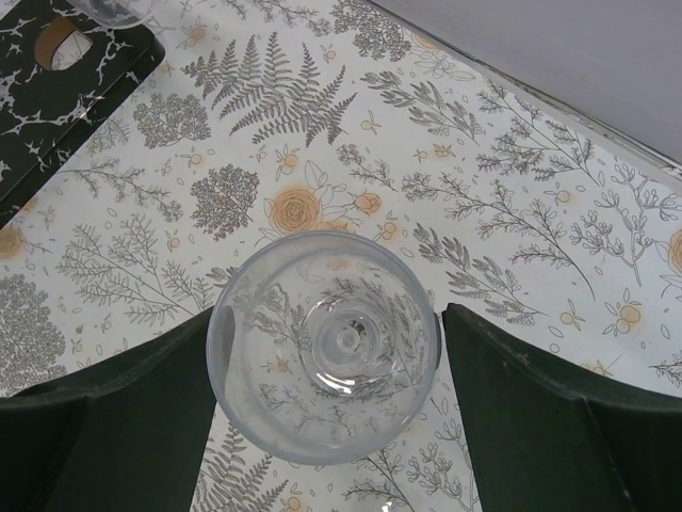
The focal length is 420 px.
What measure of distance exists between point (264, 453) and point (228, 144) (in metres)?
0.24

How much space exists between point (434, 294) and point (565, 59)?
7.73 inches

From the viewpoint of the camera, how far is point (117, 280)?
1.099ft

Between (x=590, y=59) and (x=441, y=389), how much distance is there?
25.3 centimetres

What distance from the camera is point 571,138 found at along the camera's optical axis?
12.45 inches

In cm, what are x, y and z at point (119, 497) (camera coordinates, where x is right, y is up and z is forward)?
(-4.1, -4.4, 7.7)

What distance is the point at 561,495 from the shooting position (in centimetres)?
7.2

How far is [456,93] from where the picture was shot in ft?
1.09

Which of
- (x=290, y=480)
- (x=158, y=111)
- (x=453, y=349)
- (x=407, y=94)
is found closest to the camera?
(x=453, y=349)

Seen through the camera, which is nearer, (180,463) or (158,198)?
(180,463)

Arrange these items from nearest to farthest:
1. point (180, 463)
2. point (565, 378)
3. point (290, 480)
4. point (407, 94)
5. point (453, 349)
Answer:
point (565, 378)
point (180, 463)
point (453, 349)
point (290, 480)
point (407, 94)

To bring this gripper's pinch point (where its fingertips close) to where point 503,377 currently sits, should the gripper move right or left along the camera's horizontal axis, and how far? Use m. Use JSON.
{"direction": "right", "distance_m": 0.038}

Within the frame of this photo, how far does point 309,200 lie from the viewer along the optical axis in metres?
0.33

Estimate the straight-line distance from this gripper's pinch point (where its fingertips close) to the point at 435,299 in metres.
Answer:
0.17

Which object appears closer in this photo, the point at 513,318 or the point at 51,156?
the point at 513,318

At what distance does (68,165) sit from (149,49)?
0.12 metres

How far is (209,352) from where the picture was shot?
122mm

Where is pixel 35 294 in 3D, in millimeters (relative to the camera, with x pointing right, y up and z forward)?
(-251, -28, 340)

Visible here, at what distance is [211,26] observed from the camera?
14.69 inches

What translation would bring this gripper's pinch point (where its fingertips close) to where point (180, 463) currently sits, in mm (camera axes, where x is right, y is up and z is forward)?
(-39, -31, -46)

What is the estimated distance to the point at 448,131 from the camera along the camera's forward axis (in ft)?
1.08

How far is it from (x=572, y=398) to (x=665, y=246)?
29.7 cm

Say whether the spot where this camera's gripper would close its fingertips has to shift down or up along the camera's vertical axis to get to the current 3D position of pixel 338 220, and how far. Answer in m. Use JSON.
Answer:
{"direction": "up", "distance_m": 0.050}

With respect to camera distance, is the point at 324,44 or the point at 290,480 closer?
the point at 290,480

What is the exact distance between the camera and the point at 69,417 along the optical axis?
0.201ft

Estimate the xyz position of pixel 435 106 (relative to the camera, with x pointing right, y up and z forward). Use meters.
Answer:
(0.075, 0.123, 0.333)

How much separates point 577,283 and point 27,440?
319 millimetres
